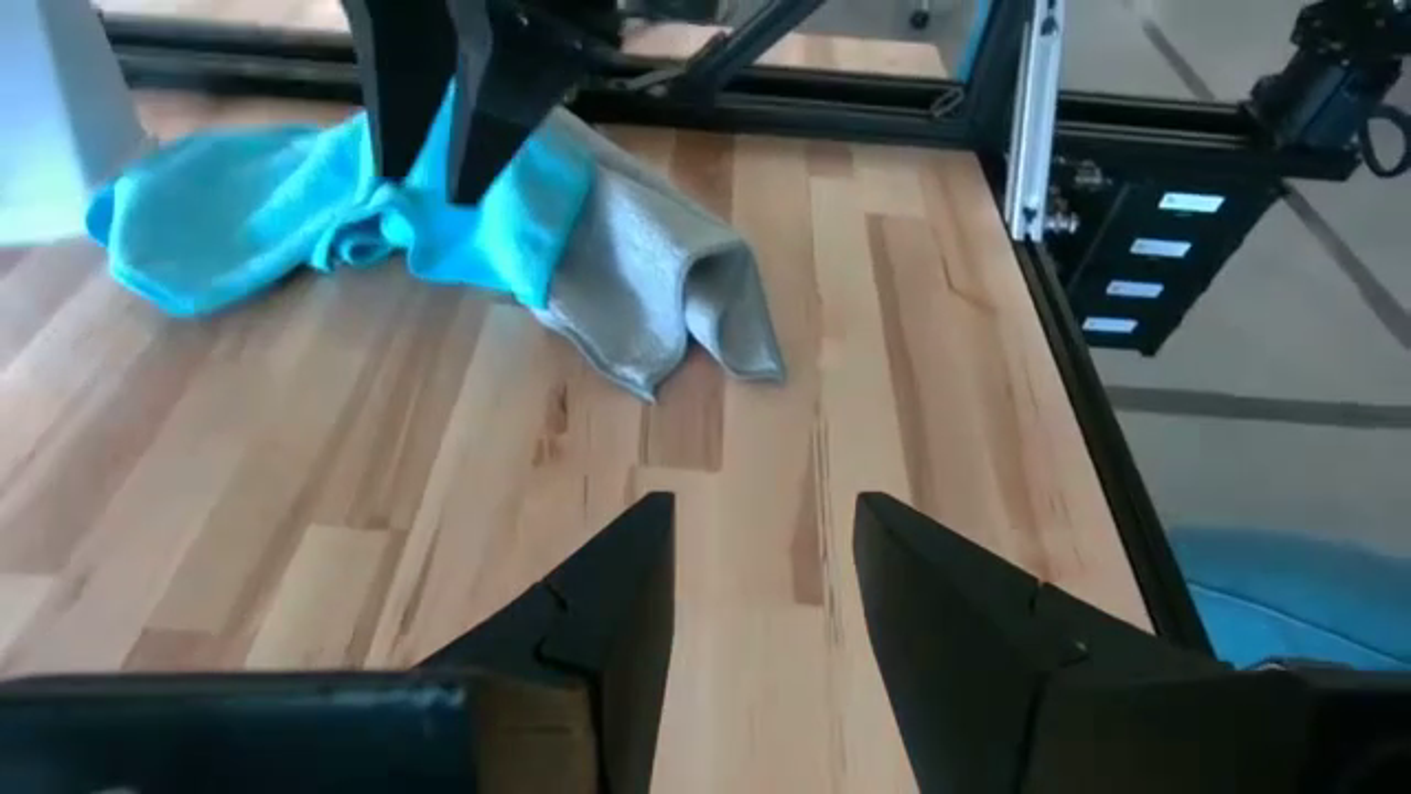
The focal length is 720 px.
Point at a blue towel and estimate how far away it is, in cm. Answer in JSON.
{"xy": [252, 201], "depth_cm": 40.8}
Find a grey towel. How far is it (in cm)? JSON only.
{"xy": [653, 287], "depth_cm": 38.0}
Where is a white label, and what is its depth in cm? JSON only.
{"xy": [1178, 201], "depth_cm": 55.1}
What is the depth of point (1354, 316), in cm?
182.2
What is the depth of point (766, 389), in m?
0.373
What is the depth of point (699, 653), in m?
0.280
